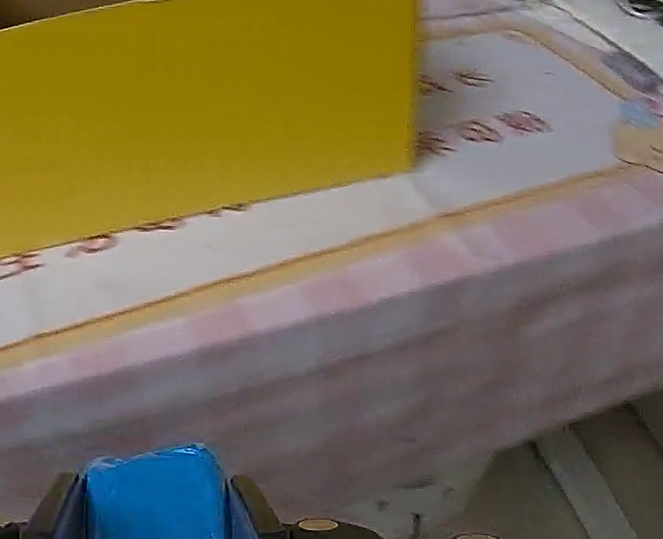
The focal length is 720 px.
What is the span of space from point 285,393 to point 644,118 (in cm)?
30.7

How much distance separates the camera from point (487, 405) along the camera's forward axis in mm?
408

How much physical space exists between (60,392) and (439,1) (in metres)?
0.468

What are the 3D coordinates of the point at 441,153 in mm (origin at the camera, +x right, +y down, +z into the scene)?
(63, -65, 405)

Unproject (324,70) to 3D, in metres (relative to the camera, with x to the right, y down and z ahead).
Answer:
(-0.001, -0.090, 0.325)

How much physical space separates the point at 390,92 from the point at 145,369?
6.87 inches

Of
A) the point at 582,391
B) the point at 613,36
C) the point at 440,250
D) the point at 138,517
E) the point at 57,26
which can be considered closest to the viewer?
the point at 138,517

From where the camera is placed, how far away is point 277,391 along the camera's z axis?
0.325m

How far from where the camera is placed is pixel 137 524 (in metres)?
0.113

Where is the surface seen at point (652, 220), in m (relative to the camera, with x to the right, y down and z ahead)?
(0.177, -0.028, 0.369)

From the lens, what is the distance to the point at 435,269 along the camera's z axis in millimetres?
334

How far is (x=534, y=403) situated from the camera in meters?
0.427

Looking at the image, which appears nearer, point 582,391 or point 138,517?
point 138,517

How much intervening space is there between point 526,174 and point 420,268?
105mm

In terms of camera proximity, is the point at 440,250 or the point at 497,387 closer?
the point at 440,250

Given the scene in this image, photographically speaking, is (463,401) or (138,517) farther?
(463,401)

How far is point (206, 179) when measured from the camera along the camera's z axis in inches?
13.54

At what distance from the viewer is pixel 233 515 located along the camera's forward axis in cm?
11.6

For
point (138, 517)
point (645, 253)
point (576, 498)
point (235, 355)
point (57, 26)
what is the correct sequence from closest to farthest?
point (138, 517) < point (57, 26) < point (235, 355) < point (645, 253) < point (576, 498)

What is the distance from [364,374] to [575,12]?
1.315 feet

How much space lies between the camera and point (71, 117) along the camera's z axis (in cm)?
29.6

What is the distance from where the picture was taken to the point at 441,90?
0.464m
